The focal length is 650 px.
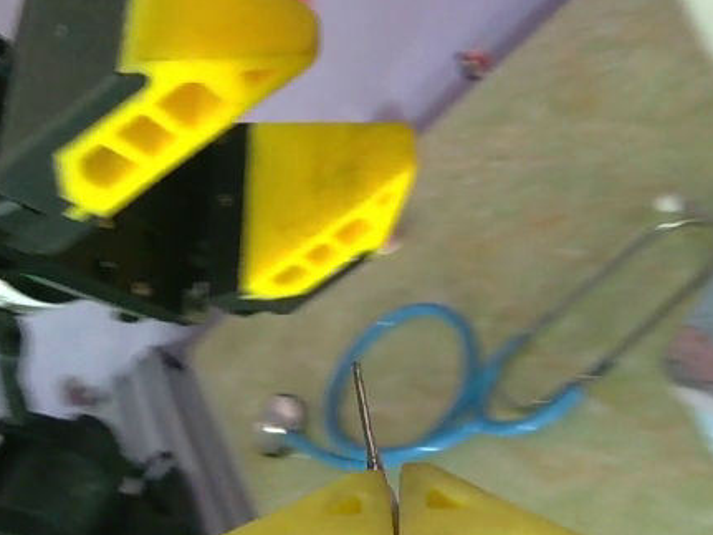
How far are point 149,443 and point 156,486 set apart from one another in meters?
0.09

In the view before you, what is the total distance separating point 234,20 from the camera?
127 millimetres

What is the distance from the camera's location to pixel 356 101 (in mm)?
735

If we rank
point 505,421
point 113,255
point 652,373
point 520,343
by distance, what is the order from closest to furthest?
1. point 113,255
2. point 652,373
3. point 505,421
4. point 520,343

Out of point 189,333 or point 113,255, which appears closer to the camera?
point 113,255

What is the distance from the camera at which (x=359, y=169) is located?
17.9 cm

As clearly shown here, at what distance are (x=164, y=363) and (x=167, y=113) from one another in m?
0.59

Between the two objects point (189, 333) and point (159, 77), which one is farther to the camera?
point (189, 333)

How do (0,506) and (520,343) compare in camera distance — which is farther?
(520,343)

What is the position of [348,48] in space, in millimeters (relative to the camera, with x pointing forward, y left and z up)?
(713, 9, 244)

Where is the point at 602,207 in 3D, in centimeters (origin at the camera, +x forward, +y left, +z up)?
(44.1, -17.2, 4.2)

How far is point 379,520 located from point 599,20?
2.207ft

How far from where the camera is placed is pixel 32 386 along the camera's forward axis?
0.68m

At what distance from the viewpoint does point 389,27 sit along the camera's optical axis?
72.4 centimetres

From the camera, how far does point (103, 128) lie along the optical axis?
126 millimetres

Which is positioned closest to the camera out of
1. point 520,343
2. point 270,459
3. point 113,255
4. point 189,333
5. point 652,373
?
point 113,255

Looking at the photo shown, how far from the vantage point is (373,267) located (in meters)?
0.57

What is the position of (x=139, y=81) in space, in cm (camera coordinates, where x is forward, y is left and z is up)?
(12.0, 4.0, 3.5)

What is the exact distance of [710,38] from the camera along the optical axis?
385mm

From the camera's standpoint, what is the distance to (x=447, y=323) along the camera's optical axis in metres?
0.46

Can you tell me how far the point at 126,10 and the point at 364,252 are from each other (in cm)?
9.4

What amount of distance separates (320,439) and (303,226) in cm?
30.0

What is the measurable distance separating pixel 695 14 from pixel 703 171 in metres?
0.10
